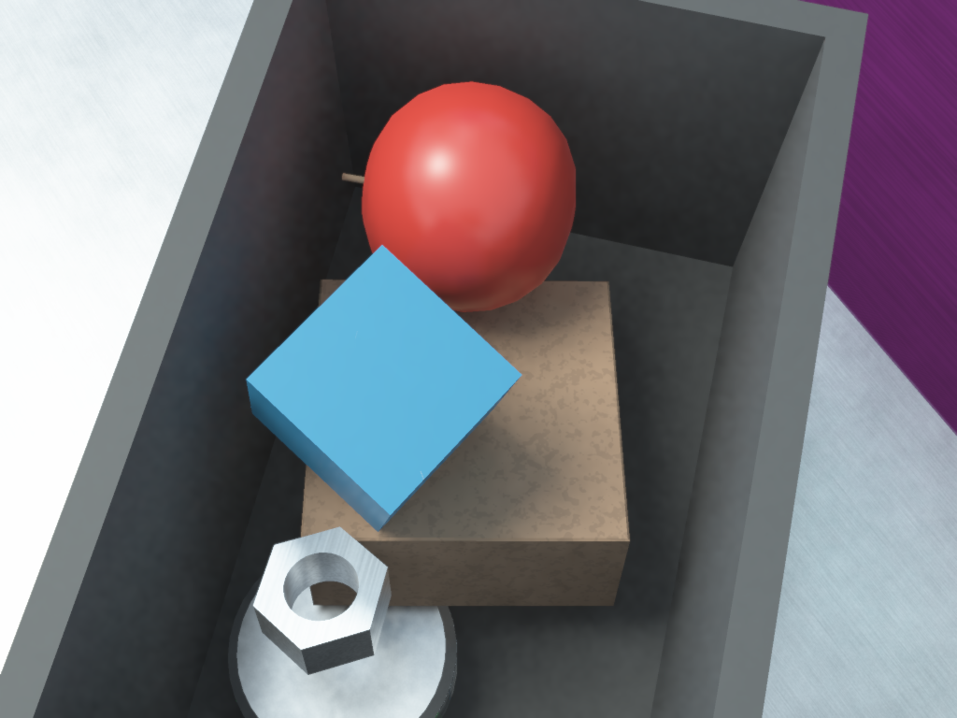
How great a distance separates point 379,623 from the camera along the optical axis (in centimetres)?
43.0

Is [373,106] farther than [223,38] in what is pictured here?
No

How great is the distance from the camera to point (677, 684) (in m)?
0.45

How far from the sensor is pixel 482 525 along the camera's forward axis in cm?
44.6

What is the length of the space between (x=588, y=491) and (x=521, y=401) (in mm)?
43

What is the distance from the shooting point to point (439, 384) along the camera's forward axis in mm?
398

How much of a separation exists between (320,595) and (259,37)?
0.20 meters

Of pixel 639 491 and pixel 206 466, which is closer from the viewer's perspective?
pixel 206 466

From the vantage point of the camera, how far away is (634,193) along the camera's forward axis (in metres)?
0.55

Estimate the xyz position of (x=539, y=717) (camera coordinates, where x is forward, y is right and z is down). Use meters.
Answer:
(0.511, 0.024, 0.139)

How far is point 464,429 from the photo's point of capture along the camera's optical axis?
396 mm

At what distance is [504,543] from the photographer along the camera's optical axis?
1.461 feet

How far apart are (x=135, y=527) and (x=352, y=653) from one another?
81 mm

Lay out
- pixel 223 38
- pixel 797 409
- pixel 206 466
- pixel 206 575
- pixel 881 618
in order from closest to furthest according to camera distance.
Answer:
pixel 797 409, pixel 206 466, pixel 206 575, pixel 881 618, pixel 223 38

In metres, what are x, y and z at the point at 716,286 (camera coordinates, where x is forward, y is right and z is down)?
(0.583, 0.106, -0.032)

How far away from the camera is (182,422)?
16.56 inches

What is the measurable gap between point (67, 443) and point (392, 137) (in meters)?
0.21

